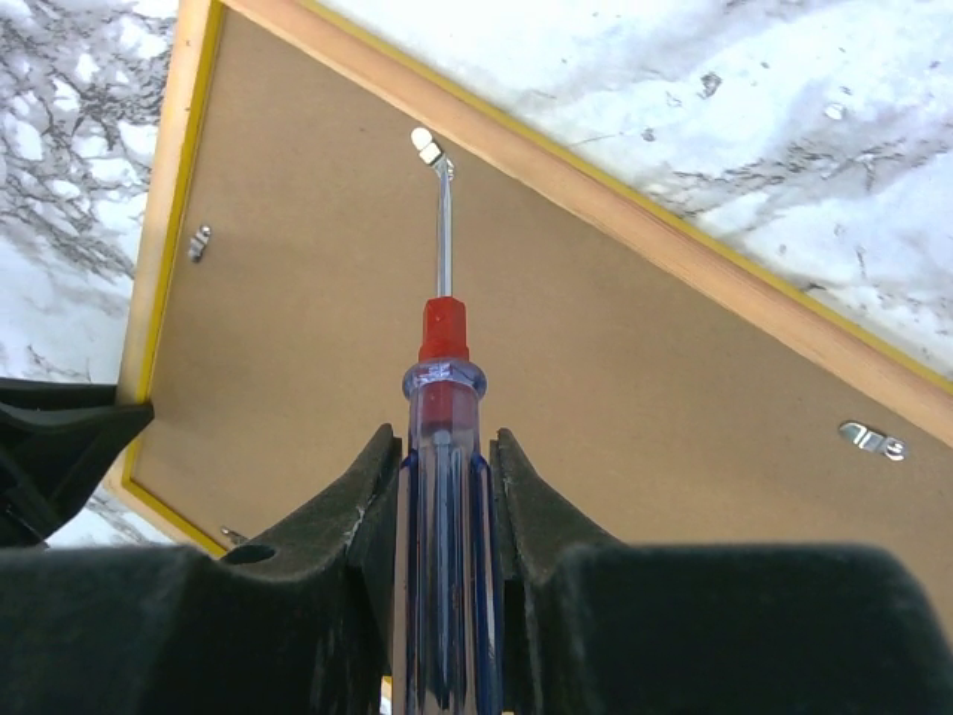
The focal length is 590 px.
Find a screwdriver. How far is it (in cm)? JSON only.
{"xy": [448, 599], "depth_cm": 10.7}
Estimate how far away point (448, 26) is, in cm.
22.3
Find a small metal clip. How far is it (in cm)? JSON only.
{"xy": [868, 440], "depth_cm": 21.7}
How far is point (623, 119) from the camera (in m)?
0.214
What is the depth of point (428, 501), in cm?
11.9
